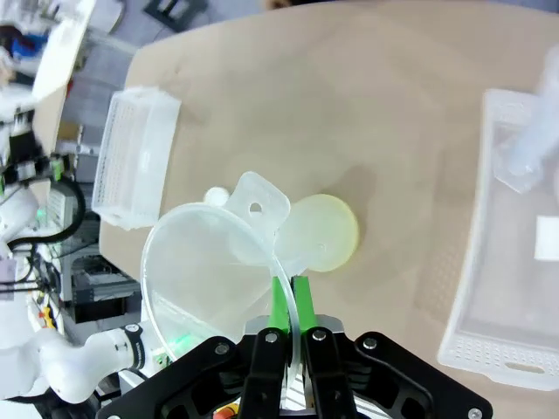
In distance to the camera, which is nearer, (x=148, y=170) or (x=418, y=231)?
(x=418, y=231)

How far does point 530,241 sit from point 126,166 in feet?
2.679

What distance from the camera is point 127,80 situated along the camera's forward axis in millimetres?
752

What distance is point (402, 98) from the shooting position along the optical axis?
1.235 ft

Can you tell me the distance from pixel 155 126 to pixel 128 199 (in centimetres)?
23.3

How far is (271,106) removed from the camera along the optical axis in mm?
487

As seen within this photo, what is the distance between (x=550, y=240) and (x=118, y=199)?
862 mm

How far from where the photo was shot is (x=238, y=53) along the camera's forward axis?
1.749 ft

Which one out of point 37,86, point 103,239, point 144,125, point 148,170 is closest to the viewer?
point 148,170

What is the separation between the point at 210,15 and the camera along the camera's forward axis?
1.874 metres

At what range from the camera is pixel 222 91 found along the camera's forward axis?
0.548 meters

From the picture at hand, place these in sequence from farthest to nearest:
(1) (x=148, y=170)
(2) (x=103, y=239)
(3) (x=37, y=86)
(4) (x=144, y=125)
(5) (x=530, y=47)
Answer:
(3) (x=37, y=86), (2) (x=103, y=239), (4) (x=144, y=125), (1) (x=148, y=170), (5) (x=530, y=47)

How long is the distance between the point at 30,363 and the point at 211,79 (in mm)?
738

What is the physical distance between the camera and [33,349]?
514mm

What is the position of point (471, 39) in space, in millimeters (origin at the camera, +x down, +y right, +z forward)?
(-234, 251, 322)

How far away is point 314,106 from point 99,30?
347.8cm

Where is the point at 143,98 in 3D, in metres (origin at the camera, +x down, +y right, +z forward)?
(-0.259, -0.310, 0.621)

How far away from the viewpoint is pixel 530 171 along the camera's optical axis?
0.288 m

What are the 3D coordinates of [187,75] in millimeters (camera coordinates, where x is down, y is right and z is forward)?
(-298, -205, 608)

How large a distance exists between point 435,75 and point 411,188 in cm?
15.5

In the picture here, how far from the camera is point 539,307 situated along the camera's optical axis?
10.78 inches

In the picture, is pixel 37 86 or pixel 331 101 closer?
pixel 331 101

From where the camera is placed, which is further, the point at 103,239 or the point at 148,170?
the point at 103,239
